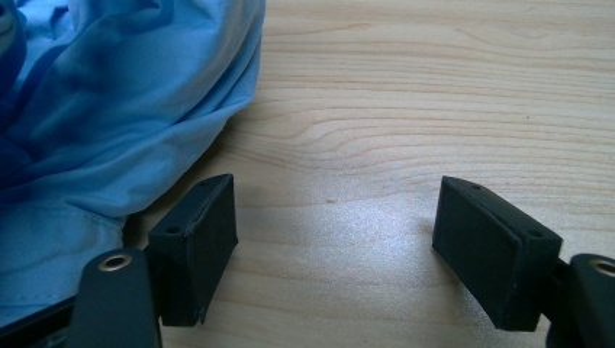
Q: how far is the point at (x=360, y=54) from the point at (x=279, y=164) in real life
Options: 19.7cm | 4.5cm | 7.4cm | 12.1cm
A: 7.4cm
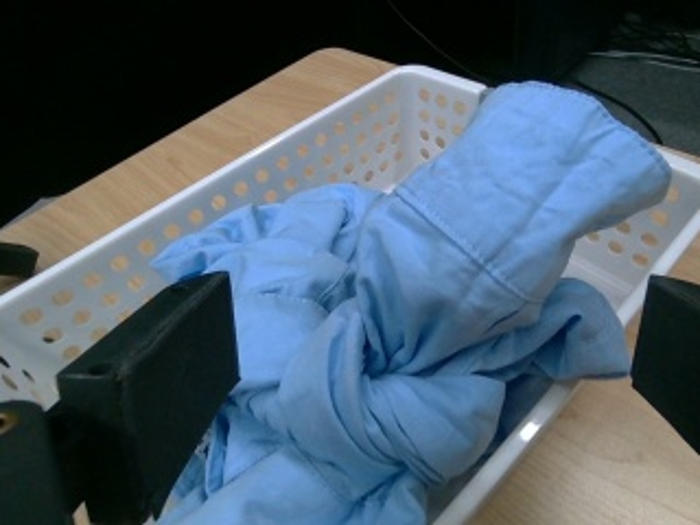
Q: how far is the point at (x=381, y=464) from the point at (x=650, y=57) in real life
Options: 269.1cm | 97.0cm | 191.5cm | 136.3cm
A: 191.5cm
